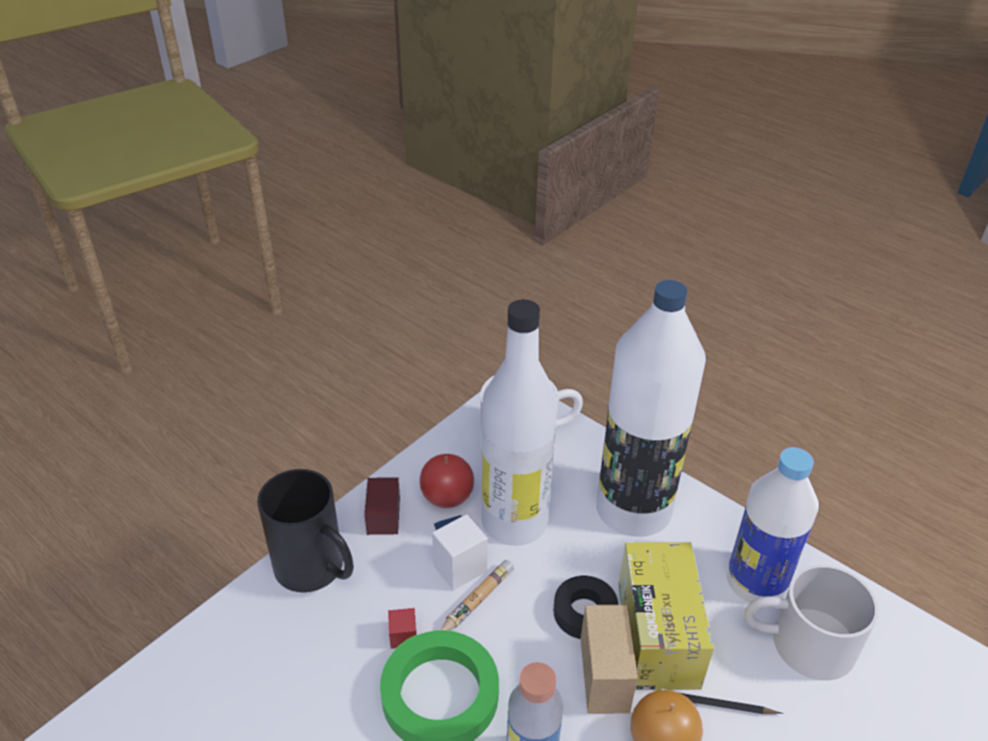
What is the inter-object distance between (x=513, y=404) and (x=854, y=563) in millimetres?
1138

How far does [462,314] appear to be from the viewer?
2.33m

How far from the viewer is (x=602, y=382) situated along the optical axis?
2149 mm

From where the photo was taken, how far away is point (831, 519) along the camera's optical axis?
6.086ft

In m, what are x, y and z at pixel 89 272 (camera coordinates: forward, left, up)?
(1.965, 0.846, 0.205)

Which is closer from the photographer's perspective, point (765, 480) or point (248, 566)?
point (765, 480)

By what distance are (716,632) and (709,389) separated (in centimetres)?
122.6

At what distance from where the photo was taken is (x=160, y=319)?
2.30 m

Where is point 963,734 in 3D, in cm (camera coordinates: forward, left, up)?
(88.1, -44.0, -34.1)

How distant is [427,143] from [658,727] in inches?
86.75

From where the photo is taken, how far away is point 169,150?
1998 millimetres

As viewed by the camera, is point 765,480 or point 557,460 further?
point 557,460

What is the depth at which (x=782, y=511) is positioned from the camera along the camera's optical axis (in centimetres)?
89.7

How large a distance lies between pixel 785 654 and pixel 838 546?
0.95m

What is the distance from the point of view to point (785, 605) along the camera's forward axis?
2.984ft

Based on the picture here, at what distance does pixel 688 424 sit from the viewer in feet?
3.14

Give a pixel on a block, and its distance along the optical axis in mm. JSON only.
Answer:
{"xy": [401, 625], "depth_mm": 930}

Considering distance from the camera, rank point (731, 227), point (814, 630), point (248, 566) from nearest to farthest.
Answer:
point (814, 630) → point (248, 566) → point (731, 227)

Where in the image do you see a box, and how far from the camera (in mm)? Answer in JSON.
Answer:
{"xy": [608, 660], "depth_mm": 864}
